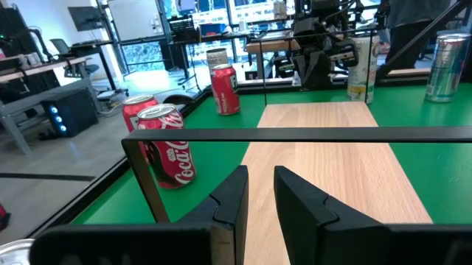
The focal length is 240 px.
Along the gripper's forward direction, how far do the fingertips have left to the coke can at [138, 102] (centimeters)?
About 30.3 centimeters.

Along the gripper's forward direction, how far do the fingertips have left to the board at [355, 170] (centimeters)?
About 15.2 centimeters.

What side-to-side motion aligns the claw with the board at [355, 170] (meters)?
Roughly 0.126 meters to the right for the board at [355, 170].

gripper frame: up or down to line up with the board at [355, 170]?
For pointing at the board at [355, 170], the required vertical shift in the gripper frame is down.

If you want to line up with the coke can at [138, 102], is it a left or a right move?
Left, I think.

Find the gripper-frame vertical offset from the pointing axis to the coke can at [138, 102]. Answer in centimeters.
The TCP, moving up or down in the gripper's own frame to center on the coke can at [138, 102], needs to go 3.2 centimeters down.

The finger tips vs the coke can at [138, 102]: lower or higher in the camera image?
In the camera image, the finger tips appear lower than the coke can at [138, 102].

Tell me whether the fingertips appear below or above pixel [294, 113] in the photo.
In the photo, the fingertips are below pixel [294, 113].

